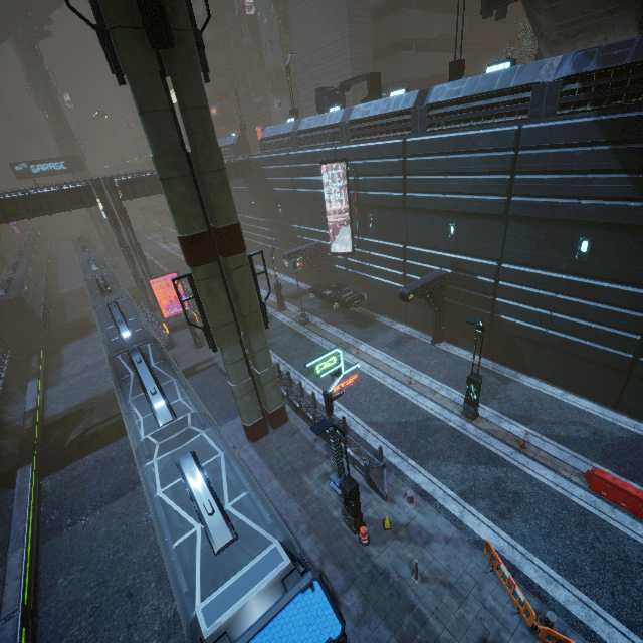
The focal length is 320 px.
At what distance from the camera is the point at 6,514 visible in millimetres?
15078

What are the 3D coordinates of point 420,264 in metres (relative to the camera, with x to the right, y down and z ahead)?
(6.20, -3.56, 20.16)

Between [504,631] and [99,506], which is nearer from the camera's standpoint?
[504,631]

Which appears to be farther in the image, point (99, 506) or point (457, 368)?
point (457, 368)

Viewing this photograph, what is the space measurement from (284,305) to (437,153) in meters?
16.3

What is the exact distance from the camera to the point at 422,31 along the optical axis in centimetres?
3053

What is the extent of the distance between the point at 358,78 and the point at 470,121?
35.5 feet

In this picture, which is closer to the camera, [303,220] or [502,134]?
[502,134]

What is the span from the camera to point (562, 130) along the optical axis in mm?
12289

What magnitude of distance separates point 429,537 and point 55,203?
31.5 m

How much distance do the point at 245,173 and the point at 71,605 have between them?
105 feet

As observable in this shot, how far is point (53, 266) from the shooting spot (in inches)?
2275

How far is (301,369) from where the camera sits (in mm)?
20484

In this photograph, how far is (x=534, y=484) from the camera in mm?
12320

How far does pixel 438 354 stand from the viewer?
2005 centimetres

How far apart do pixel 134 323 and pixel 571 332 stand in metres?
23.6

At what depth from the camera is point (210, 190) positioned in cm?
1083

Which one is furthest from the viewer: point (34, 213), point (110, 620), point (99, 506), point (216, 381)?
point (34, 213)

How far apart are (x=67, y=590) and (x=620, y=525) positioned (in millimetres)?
19957

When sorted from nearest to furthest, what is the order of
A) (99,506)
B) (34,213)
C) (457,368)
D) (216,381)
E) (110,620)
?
(110,620) → (99,506) → (457,368) → (216,381) → (34,213)

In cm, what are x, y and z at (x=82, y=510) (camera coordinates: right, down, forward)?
(-1112, 883, 1498)

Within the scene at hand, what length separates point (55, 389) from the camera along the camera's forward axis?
23.9 metres

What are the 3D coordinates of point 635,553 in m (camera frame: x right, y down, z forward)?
(9.85, 7.27, 10.09)
